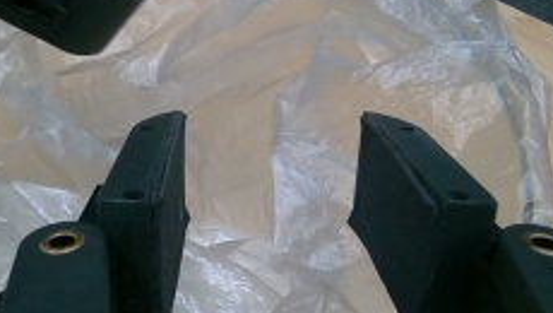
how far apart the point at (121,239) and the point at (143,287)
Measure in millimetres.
9 millimetres

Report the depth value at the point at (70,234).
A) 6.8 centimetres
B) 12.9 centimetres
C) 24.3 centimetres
A

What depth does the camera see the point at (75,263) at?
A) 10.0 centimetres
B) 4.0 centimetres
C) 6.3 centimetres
C

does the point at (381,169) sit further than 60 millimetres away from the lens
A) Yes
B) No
A

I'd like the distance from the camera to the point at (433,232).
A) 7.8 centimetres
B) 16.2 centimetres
A

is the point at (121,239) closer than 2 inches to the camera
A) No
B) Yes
A

